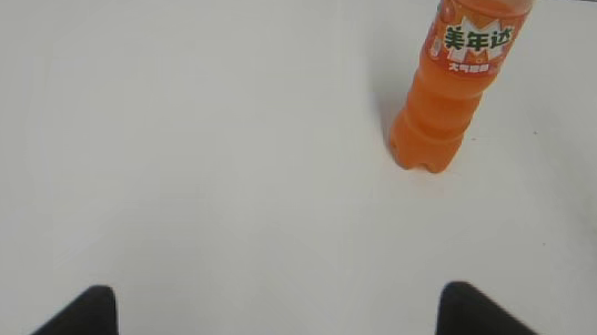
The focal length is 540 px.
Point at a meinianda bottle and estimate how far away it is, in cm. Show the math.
Position in the image: (466, 60)
Edges: (433, 22), (507, 55)
Span in the image = sqrt((507 - 433)**2 + (55 - 22)**2) = 81 px
Real span ~ 5.8 cm
Depth = focal length * real span / span in the image = 540 * 5.8 / 81 = 38.7 cm
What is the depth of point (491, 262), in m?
0.42
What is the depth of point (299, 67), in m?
0.57
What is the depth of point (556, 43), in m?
0.64
